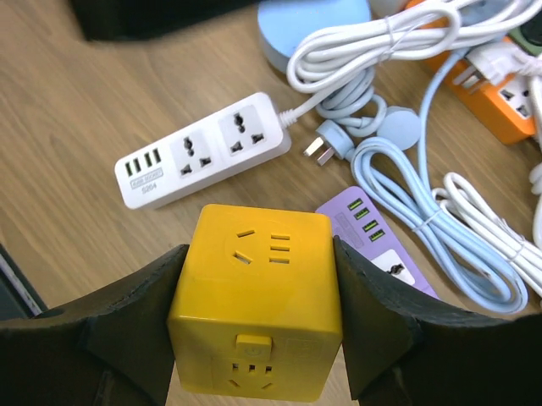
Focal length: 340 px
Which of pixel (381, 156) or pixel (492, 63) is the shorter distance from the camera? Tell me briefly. Between pixel (381, 156) and pixel (492, 63), the one closer to the camera is pixel (492, 63).
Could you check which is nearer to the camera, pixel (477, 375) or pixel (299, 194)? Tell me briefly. Depth-wise, of pixel (477, 375) and pixel (299, 194), the nearer is pixel (477, 375).
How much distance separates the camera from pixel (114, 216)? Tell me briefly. The z-distance from the camera to pixel (114, 216) is 33.4 cm.
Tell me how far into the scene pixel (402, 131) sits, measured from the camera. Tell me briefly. The camera sees pixel (402, 131) at a depth of 27.8 cm.
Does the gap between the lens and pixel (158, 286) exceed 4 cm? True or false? true
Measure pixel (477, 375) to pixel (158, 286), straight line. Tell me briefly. The 3D distance between pixel (477, 375) and pixel (158, 286) comes to 9.0 cm.
